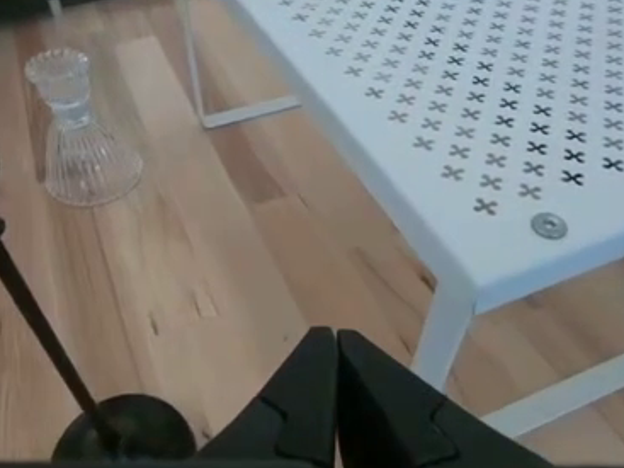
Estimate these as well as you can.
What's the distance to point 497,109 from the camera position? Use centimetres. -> ~19.4 centimetres.
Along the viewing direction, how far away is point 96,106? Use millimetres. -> ~459 millimetres.
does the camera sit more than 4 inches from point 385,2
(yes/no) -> Yes.
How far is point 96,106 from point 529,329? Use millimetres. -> ~372 millimetres.
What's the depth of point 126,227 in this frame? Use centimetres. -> ~36.2 centimetres.
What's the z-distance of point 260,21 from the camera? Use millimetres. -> ~236 millimetres.
